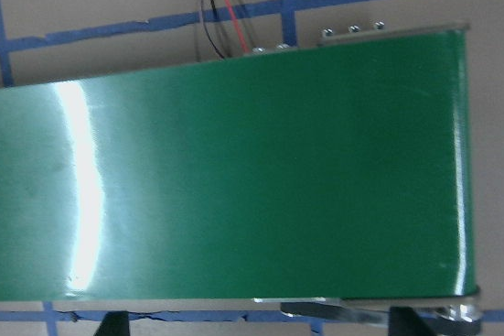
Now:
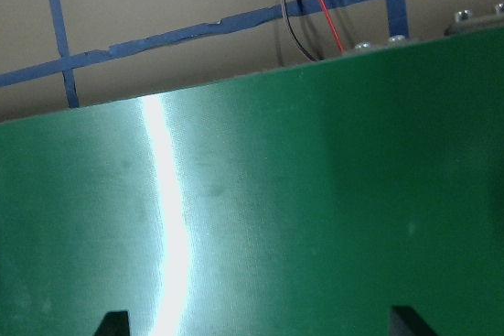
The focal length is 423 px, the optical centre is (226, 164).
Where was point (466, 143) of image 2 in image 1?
[323, 122]
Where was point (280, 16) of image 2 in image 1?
[198, 21]
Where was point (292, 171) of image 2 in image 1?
[196, 141]
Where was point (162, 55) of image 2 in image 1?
[94, 45]
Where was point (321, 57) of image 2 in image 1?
[230, 55]
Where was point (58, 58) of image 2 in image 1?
out of view
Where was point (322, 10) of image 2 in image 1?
[232, 19]
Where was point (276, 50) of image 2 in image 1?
[195, 48]
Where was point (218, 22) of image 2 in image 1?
[146, 21]
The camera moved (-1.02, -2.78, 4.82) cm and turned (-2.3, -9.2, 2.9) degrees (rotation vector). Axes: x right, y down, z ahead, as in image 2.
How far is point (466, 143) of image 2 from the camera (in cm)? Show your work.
Match in image 1: (323, 122)
Lens distortion: small
With the camera's turn undone = (323, 122) rotated by (2.3, 9.2, -2.9) degrees = (396, 95)
Parallax in x = 396 - 466 = -70 px
Pixels from centre = 396 - 226 = 170 px
Depth = (focal length * move right - pixels from centre * move ahead) / parallax = (423 * (-1.02) - 170 * 4.82) / (-70) = (-431.46 - 819.4) / (-70) = -1250.86 / (-70) = 17.9 cm
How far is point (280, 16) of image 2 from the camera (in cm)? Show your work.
Match in image 1: (198, 21)
Lens distortion: small
With the camera's turn undone = (198, 21) rotated by (2.3, 9.2, -2.9) degrees = (258, 2)
Parallax in x = 258 - 280 = -22 px
Pixels from centre = 258 - 226 = 32 px
Depth = (focal length * move right - pixels from centre * move ahead) / parallax = (423 * (-1.02) - 32 * 4.82) / (-22) = (-431.46 - 154.24) / (-22) = -585.7 / (-22) = 26.6 cm
